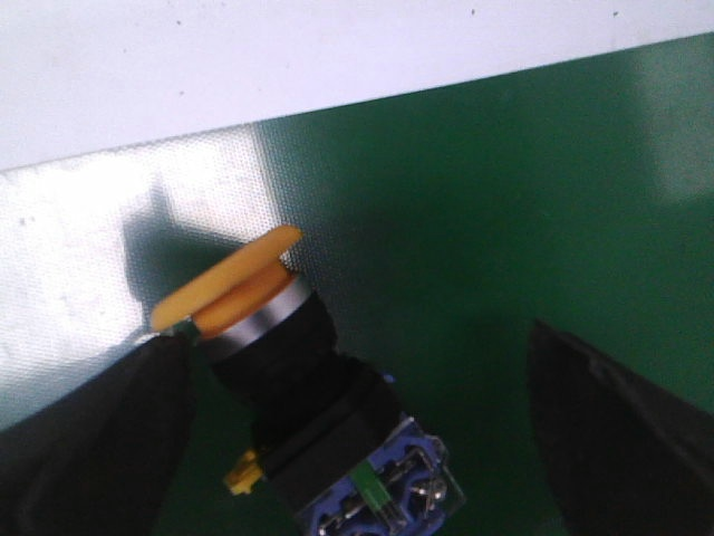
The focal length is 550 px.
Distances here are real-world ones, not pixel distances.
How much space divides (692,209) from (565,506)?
0.134 m

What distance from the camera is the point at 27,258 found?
14.2 centimetres

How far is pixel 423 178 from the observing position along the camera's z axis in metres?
0.167

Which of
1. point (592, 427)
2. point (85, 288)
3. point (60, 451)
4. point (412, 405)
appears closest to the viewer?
point (60, 451)

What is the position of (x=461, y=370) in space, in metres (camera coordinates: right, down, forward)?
(0.032, 0.040, 0.171)

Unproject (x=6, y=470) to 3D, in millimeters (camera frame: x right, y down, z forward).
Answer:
(-43, 28, 68)

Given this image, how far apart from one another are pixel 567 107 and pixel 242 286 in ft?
0.400

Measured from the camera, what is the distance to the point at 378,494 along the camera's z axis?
139mm

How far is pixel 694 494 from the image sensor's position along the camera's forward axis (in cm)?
7.2

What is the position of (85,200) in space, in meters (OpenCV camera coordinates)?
(-0.072, -0.011, 0.146)

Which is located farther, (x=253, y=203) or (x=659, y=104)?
(x=659, y=104)

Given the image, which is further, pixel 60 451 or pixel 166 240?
pixel 166 240

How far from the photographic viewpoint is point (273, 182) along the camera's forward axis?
0.515 feet

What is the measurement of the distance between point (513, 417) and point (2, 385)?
14.6 centimetres

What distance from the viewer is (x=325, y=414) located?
4.98 inches

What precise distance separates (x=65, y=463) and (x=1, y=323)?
0.087 m

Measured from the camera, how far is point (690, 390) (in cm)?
19.2

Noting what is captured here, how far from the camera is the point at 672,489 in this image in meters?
0.076

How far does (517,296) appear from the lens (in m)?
0.176

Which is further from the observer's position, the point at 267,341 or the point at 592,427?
the point at 267,341

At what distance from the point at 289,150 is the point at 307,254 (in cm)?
3.1

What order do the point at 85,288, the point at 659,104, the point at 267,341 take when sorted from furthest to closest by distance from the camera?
the point at 659,104, the point at 85,288, the point at 267,341

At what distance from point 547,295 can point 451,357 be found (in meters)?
0.038
